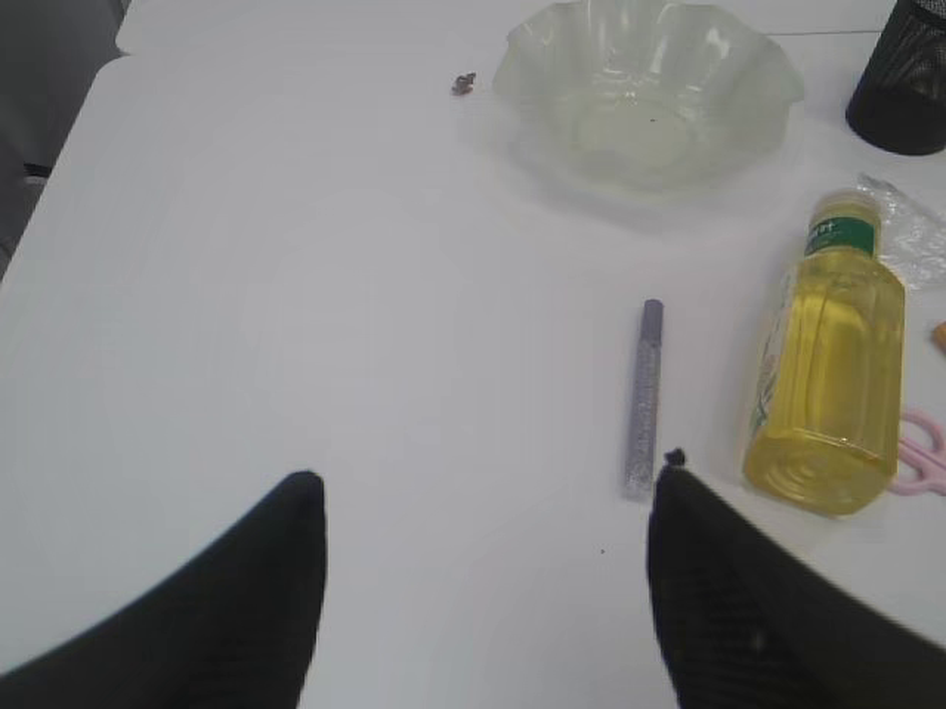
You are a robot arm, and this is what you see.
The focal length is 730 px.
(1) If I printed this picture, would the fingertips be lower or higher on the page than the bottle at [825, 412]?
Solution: lower
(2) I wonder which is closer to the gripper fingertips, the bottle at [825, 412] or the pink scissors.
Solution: bottle
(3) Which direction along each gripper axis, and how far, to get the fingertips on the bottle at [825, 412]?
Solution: right by 16.0 cm, then down by 8.2 cm, then forward by 20.6 cm
